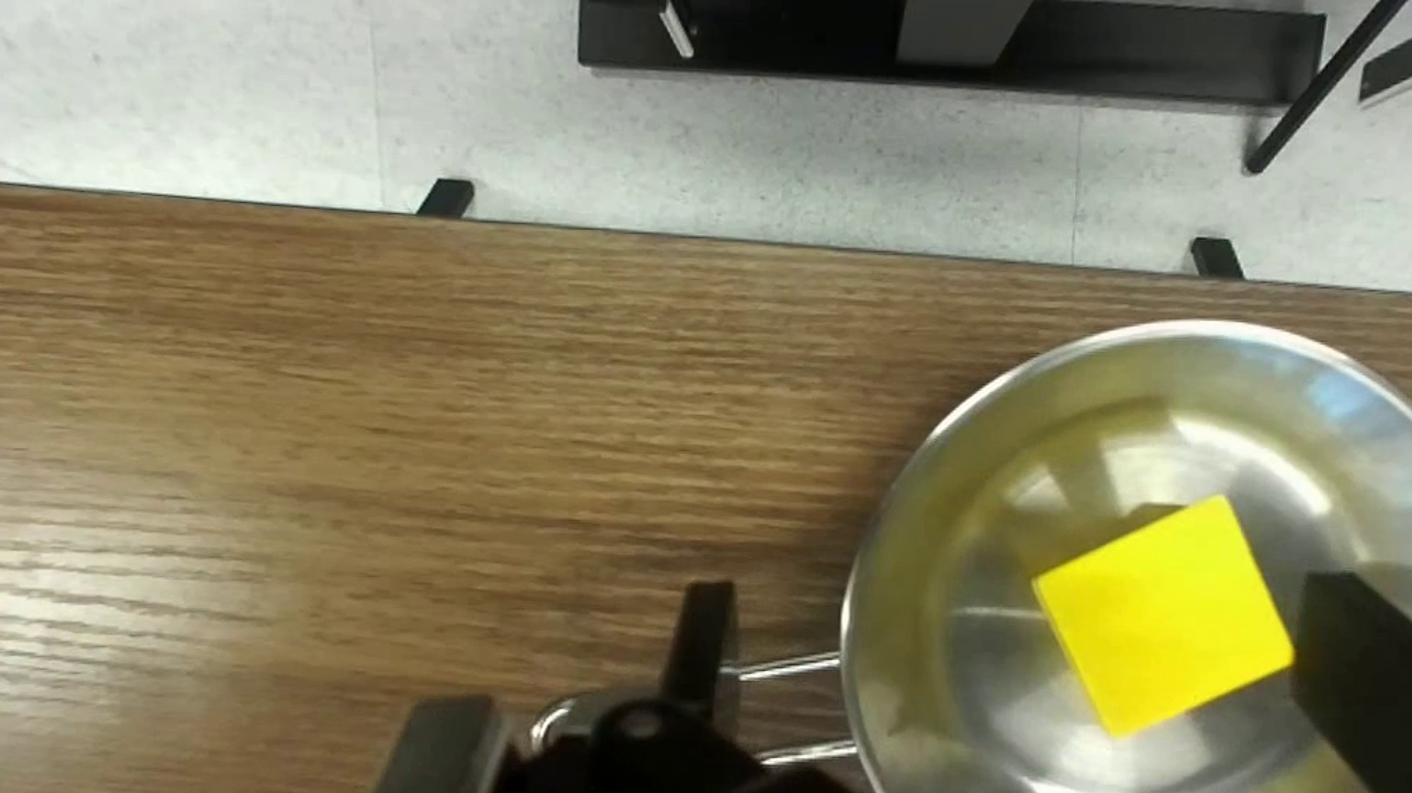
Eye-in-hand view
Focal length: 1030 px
> Camera distance of the yellow block at (1163, 614)?
In camera coordinates, the yellow block at (1163, 614) has a depth of 0.211 metres.
> Could you tell me the width of the yellow block at (1163, 614)?
For the yellow block at (1163, 614), the width is 0.042 metres.
> How far does the camera sit from the pan at (1398, 470)?
In camera coordinates, the pan at (1398, 470) has a depth of 0.220 metres.
